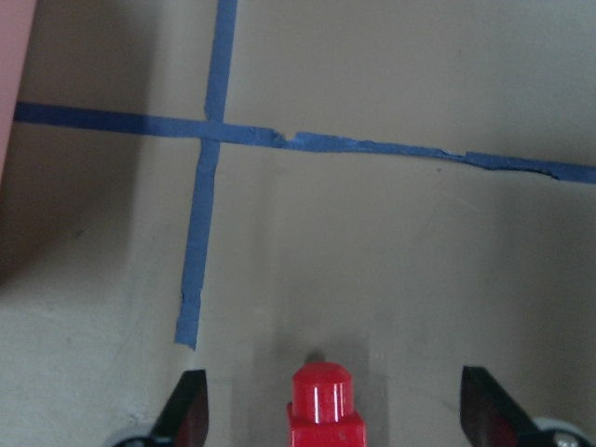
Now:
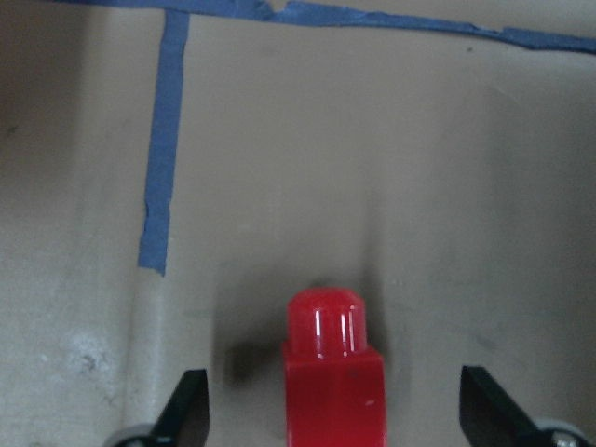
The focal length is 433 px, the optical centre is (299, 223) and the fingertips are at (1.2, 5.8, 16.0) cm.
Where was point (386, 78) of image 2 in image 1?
[373, 193]
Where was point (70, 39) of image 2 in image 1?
[125, 161]
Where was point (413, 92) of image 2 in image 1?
[394, 204]
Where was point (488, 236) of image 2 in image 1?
[452, 318]
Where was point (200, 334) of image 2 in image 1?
[222, 398]
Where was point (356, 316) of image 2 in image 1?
[345, 388]
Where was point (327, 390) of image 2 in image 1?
out of view
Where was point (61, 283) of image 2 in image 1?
[114, 356]
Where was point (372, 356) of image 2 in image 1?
[357, 421]
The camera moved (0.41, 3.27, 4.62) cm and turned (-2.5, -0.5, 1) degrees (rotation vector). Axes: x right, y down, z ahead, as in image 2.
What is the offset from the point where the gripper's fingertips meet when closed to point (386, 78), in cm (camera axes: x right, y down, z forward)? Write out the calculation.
Match in image 1: (373, 193)
Lens distortion: small
Corrected for the turn = (373, 193) rotated by (2.5, 0.5, -1) degrees = (377, 173)
Shift in y = 173 - 78 = 95 px
Pixels from centre = 173 - 223 = -50 px
Depth = (focal length * move down - pixels from centre * move ahead) / shift = (433 * 3.27 - (-50) * 4.62) / 95 = (1415.91 - (-231)) / 95 = 1646.91 / 95 = 17.3 cm
Right of the camera = (x - centre x) * depth / focal length = (386 - 299) * 17.3 / 433 = 3.5 cm
Down from the camera = (y - centre y) * depth / focal length = (78 - 223) * 17.3 / 433 = -5.8 cm
From the fingertips = (right, down, depth) - fingertips = (3.5, -5.8, 17.3) - (1.2, 5.8, 16.0) = (2.3, -11.6, 1.3) cm
Would the fingertips close on that exact spot? no
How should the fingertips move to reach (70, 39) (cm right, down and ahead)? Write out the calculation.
Match in image 1: (125, 161)
Lens distortion: small
Corrected for the turn = (125, 161) rotated by (2.5, 0.5, -1) degrees = (127, 145)
Shift in y = 145 - 39 = 106 px
Pixels from centre = 145 - 223 = -78 px
Depth = (focal length * move down - pixels from centre * move ahead) / shift = (433 * 3.27 - (-78) * 4.62) / 106 = (1415.91 - (-360.36)) / 106 = 1776.27 / 106 = 16.8 cm
Right of the camera = (x - centre x) * depth / focal length = (70 - 299) * 16.8 / 433 = -8.9 cm
Down from the camera = (y - centre y) * depth / focal length = (39 - 223) * 16.8 / 433 = -7.1 cm
From the fingertips = (right, down, depth) - fingertips = (-8.9, -7.1, 16.8) - (1.2, 5.8, 16.0) = (-10.1, -12.9, 0.8) cm
Would the fingertips close on that exact spot? no
